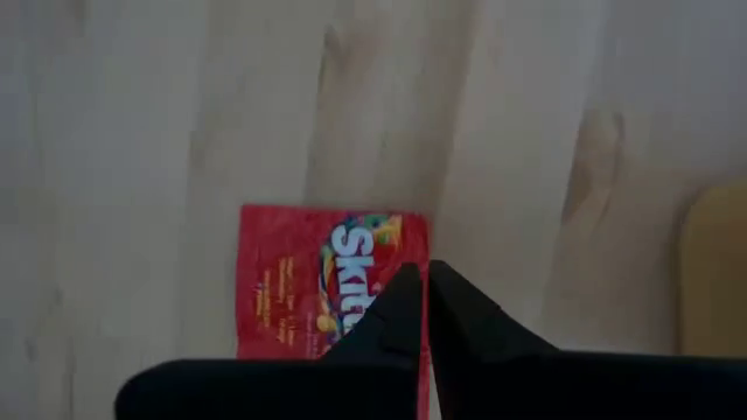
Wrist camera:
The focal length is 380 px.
How far forward along the tool axis does the red candy packet at [322, 257] sit relative to the gripper's fingertips? Answer: 2.2 cm
Right or left: which way to slide the gripper toward the red candy packet at [322, 257]? Answer: left
